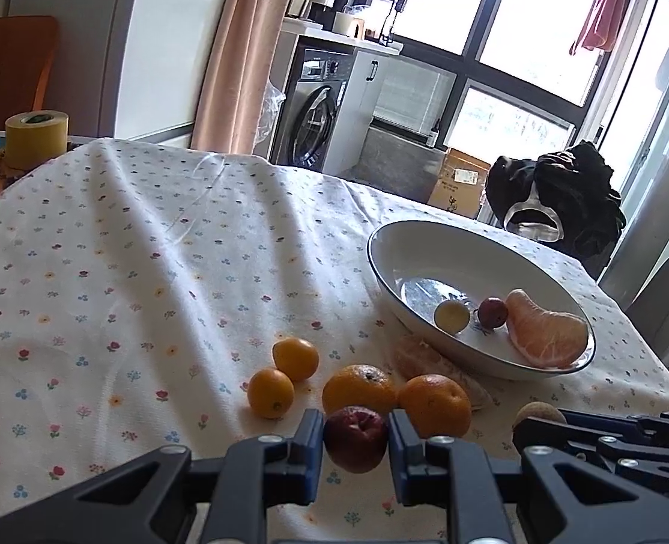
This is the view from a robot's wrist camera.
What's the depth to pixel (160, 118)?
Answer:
Approx. 104 centimetres
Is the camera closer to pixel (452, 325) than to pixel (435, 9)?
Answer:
Yes
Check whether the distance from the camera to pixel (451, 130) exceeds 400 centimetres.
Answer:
No
